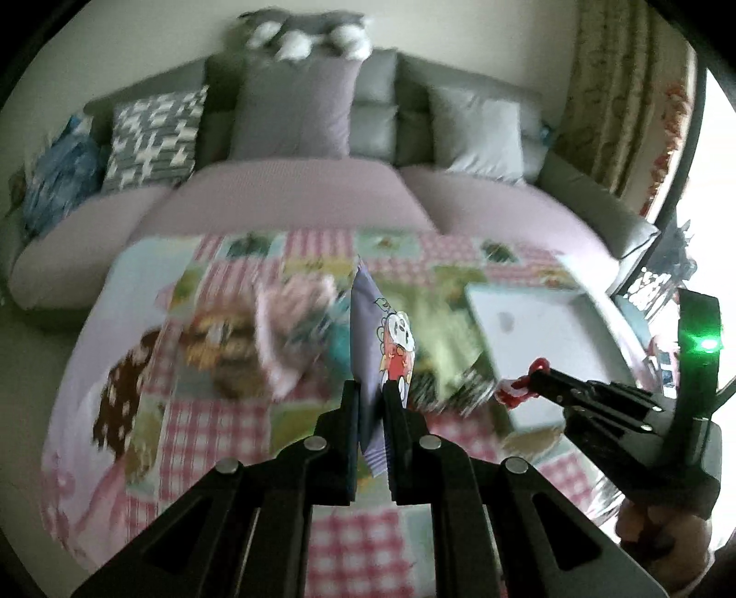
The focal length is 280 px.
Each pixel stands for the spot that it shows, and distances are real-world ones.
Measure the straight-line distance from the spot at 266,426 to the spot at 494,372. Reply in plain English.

268 mm

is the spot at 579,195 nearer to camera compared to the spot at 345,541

No.

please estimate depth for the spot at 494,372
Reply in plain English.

I'd say 311 mm.

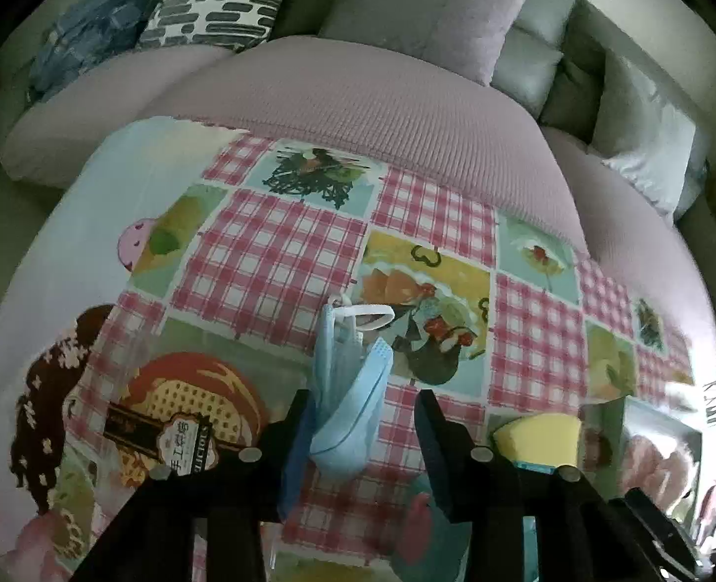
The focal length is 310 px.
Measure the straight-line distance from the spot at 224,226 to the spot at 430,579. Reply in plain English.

267 mm

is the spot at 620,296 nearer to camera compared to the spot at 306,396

No.

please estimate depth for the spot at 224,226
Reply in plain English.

I'd say 228 mm.

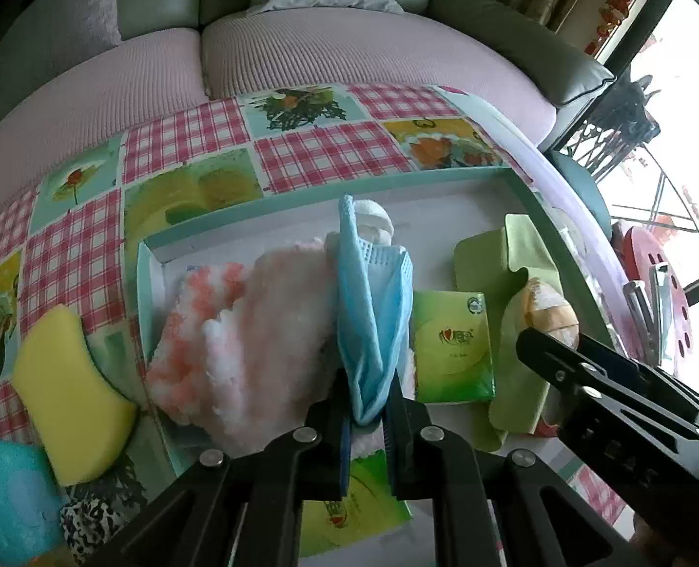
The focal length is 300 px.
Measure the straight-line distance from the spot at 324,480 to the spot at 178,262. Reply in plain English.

161 mm

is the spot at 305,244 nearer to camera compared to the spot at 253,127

Yes.

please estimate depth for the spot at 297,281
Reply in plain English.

I'd say 115 mm.

